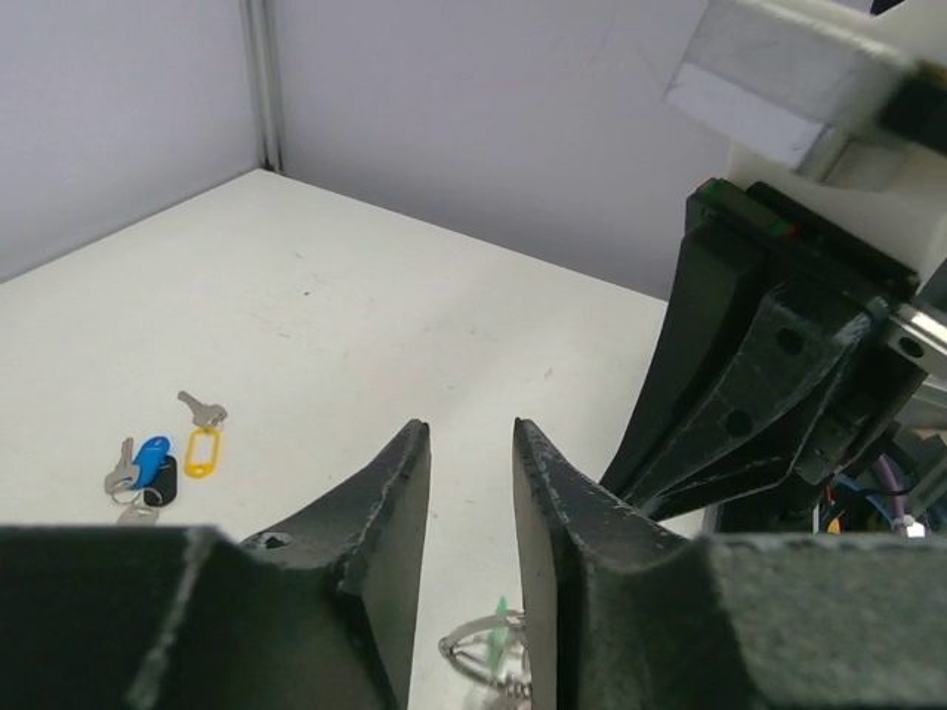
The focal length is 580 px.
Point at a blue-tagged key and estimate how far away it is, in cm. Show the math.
Pixel: (153, 451)
Opposite edges: (134, 488), (160, 436)
Apparent size = √((160 - 134)² + (488 - 436)²) = 58 px
Actual size ≈ 4.5 cm
Distance = focal length × actual size / apparent size = 580 × 4.5 / 58 = 45.0 cm
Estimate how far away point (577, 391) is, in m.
0.553
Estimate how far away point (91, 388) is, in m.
0.489
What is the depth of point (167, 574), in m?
0.033
